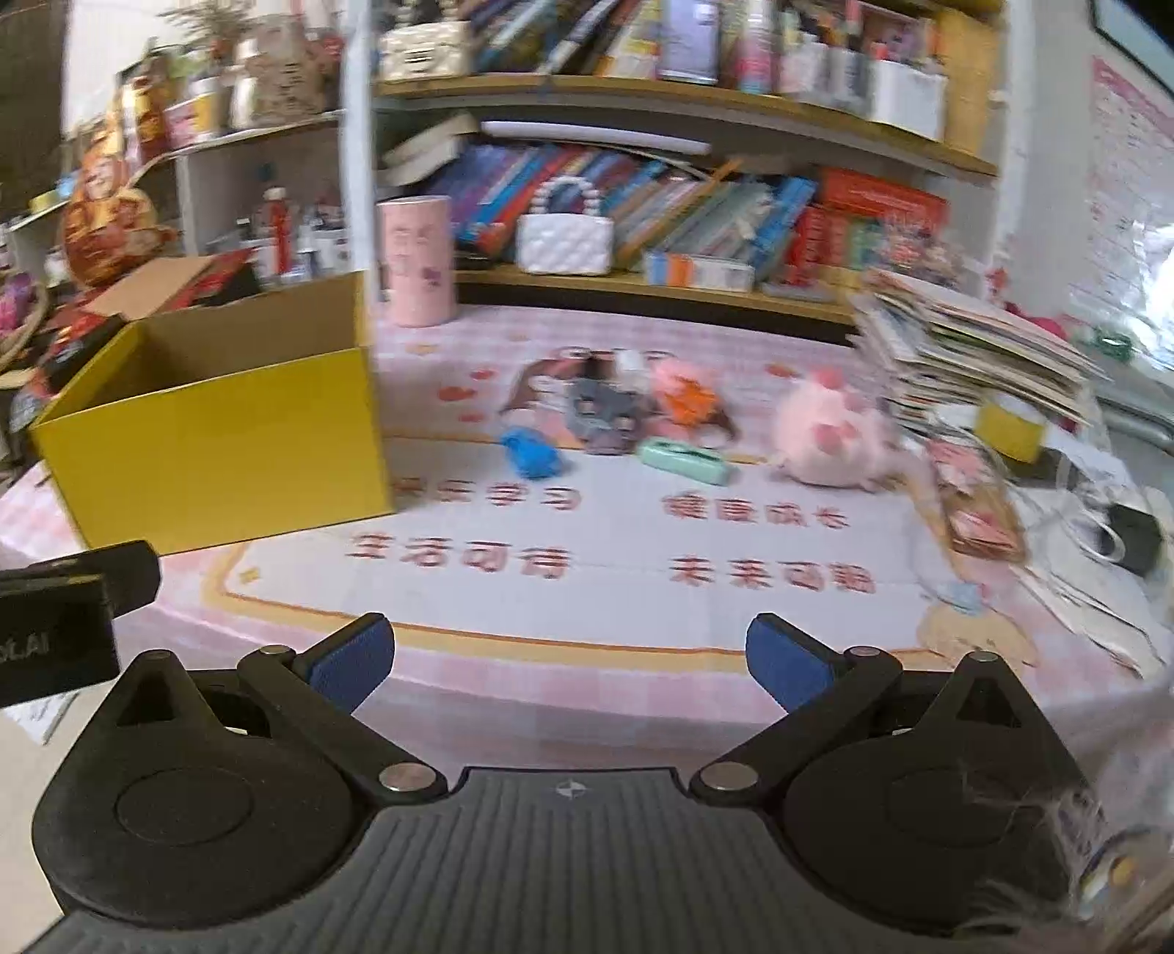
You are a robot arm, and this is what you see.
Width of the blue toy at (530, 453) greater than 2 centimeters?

yes

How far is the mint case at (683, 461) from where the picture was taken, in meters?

0.41 meters

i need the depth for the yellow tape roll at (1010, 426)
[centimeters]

43 centimeters

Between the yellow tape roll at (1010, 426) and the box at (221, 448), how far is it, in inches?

27 inches

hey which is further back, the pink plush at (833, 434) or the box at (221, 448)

the pink plush

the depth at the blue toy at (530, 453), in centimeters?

40 centimeters

